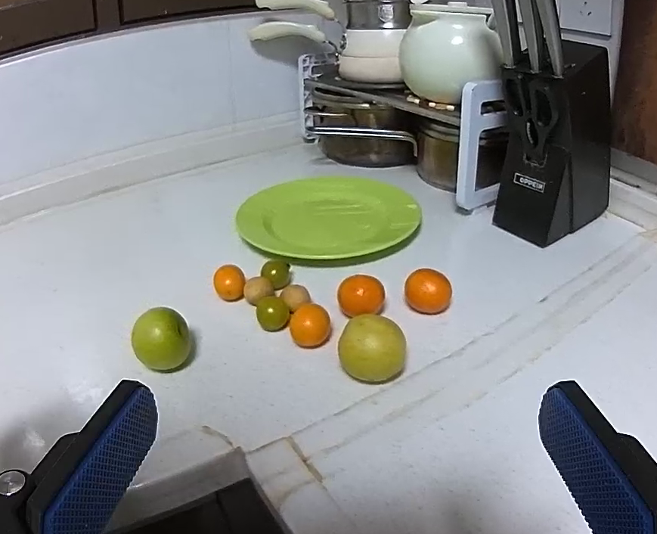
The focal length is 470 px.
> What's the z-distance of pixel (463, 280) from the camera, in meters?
0.453
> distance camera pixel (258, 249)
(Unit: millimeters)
523
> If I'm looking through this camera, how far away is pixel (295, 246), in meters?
0.503
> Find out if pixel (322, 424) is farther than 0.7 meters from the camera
No.
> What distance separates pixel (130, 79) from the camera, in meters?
0.658
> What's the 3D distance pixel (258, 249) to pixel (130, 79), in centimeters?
39.1
